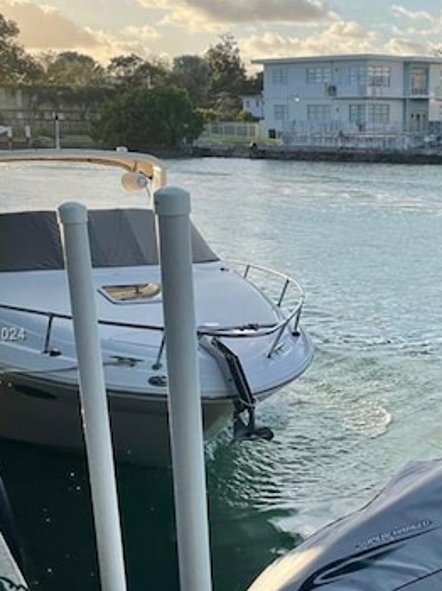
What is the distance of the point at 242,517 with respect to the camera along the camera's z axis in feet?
25.0

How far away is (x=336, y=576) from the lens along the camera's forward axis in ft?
12.3

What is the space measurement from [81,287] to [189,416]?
3.62ft

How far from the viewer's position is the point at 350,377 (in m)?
11.7

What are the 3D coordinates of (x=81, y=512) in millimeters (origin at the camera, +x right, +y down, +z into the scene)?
(-1044, 1647, 7710)

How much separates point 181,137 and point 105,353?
66.8 metres

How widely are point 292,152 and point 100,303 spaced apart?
193ft

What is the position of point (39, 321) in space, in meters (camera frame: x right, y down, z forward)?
(-1.38, 0.21, 7.96)

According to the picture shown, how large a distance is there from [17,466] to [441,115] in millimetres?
72204

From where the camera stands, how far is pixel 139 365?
24.1 feet

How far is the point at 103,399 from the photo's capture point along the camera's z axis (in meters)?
4.05

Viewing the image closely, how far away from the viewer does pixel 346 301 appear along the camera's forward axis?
1692 cm

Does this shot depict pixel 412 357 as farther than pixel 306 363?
Yes

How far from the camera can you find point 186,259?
3.06 metres

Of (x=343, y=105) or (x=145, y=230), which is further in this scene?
(x=343, y=105)

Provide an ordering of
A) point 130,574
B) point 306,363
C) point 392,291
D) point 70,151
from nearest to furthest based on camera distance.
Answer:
point 130,574, point 306,363, point 70,151, point 392,291

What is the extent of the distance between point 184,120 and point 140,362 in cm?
6672

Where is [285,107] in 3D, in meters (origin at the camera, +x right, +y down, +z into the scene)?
(5.14, -14.64, 78.43)

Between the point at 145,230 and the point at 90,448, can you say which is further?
the point at 145,230

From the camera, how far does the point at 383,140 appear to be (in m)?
67.3

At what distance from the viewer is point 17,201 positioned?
979 cm

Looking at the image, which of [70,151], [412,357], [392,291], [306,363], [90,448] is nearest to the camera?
[90,448]

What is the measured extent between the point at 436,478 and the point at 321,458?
4.89 meters
